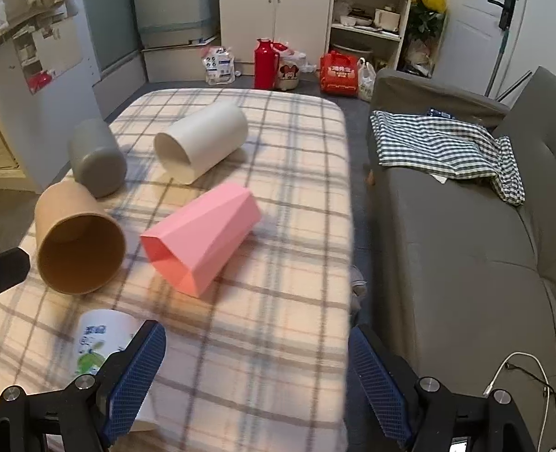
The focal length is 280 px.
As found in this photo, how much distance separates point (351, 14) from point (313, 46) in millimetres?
426

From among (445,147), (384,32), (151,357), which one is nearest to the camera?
(151,357)

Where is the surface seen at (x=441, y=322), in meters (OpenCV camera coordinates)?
(0.301, 0.168, 0.430)

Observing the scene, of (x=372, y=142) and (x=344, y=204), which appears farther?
(x=372, y=142)

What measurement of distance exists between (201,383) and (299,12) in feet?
6.223

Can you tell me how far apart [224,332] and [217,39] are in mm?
2035

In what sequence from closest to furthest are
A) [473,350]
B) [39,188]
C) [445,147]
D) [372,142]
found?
1. [473,350]
2. [445,147]
3. [372,142]
4. [39,188]

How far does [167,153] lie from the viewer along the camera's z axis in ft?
1.027

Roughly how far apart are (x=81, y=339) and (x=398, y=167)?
755 mm

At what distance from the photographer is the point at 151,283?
236 millimetres

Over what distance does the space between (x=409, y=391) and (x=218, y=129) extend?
29.8 centimetres

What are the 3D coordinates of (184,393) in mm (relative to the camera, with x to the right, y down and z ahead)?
(-70, 126, 179)

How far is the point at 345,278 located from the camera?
25.2cm

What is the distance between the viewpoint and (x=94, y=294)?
0.729 ft

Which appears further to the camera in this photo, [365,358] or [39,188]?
[39,188]

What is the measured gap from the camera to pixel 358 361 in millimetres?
99

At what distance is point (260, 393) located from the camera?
0.184 metres

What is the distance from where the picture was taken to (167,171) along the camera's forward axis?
0.330 m

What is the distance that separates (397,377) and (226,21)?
2013mm

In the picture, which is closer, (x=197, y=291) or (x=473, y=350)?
(x=197, y=291)

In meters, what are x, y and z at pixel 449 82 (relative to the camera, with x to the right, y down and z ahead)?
(1.117, -0.948, 1.411)

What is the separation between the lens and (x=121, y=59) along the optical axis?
4.644ft

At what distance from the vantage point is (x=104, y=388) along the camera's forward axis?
0.062 meters
